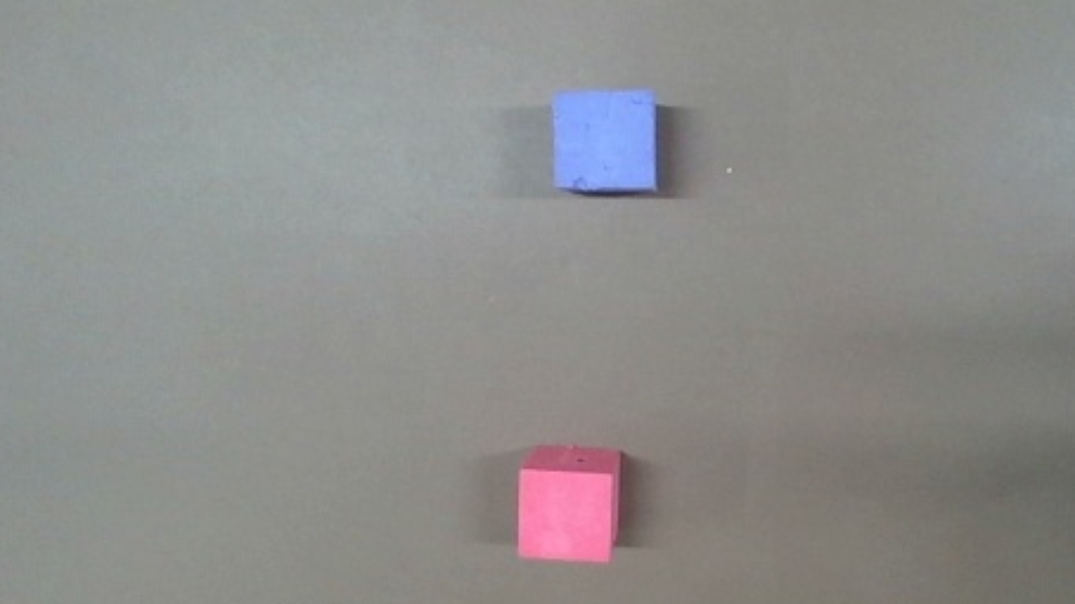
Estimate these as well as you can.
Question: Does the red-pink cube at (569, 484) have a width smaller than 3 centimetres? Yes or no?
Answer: no

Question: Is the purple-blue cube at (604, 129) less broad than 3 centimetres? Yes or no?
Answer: no

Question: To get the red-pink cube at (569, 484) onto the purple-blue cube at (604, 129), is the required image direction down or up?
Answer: up

